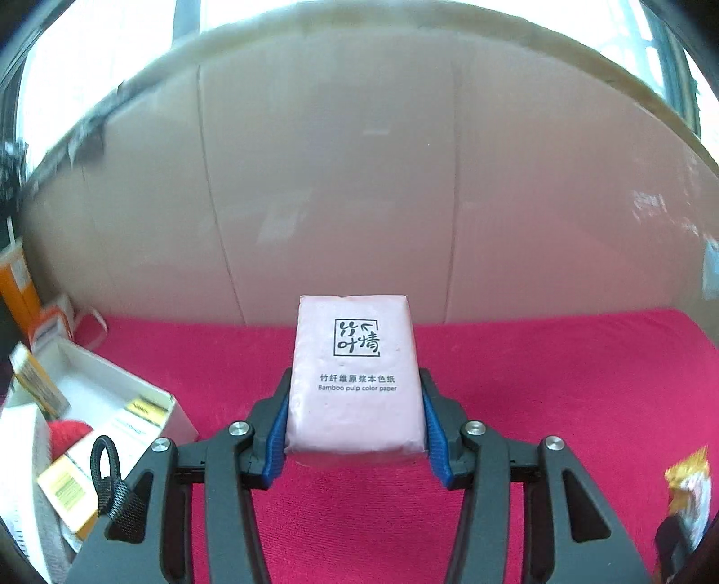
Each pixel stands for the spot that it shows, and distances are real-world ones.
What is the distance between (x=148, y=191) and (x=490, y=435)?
0.306 metres

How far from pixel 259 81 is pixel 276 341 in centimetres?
21.7

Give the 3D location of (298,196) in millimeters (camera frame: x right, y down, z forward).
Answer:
(-44, -81, 197)

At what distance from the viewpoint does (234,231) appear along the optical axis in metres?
0.215

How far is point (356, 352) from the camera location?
0.092 metres

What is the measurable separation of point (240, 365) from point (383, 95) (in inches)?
9.25

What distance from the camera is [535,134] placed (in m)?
0.150

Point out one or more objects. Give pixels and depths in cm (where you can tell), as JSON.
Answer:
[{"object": "red cloth", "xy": [517, 382], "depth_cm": 17.2}, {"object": "white open box", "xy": [104, 395]}, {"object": "snack bar", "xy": [688, 485]}, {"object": "orange carton", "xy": [16, 283]}]

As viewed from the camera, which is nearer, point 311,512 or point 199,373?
point 311,512

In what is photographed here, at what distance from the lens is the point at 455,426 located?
7.2 centimetres

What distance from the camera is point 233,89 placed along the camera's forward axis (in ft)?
0.489

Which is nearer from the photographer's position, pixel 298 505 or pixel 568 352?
pixel 298 505

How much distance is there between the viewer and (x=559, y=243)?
0.194 meters

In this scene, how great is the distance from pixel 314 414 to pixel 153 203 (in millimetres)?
255

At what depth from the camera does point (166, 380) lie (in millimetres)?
195

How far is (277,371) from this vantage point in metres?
0.204

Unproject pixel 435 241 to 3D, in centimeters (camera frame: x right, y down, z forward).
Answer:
(6.3, -4.8, 20.9)

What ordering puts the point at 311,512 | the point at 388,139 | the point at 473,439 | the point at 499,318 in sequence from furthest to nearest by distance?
the point at 499,318 → the point at 388,139 → the point at 311,512 → the point at 473,439
